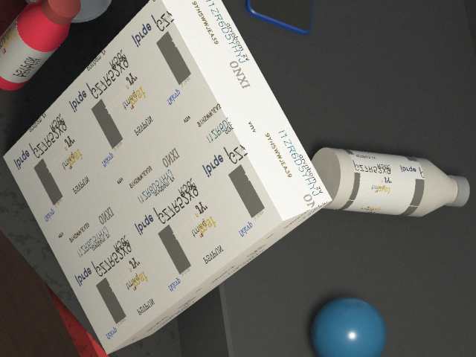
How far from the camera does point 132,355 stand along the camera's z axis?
1499 mm

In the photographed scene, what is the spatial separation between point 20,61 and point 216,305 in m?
0.26

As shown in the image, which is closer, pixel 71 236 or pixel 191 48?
pixel 191 48

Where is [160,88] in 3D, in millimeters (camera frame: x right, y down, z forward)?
(-58, -67, 1325)

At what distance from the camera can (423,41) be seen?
182.4 centimetres

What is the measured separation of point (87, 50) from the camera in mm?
1608

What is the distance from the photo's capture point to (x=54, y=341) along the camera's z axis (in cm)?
236.4

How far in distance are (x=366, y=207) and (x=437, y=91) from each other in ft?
0.69

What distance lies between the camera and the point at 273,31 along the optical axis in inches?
67.96

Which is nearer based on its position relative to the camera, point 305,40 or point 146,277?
point 146,277

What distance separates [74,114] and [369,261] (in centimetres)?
37.7

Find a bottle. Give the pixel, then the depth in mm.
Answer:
[387,183], 1645 mm

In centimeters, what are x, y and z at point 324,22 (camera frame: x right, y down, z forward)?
(8.6, -15.4, 176.5)

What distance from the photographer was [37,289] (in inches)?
93.84

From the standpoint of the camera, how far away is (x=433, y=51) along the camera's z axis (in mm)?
1825

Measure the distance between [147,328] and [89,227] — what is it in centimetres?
9.5

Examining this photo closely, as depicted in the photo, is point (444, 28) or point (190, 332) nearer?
point (190, 332)

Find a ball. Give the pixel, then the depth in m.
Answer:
[348, 329], 1.544 m

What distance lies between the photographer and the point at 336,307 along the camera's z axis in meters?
1.56
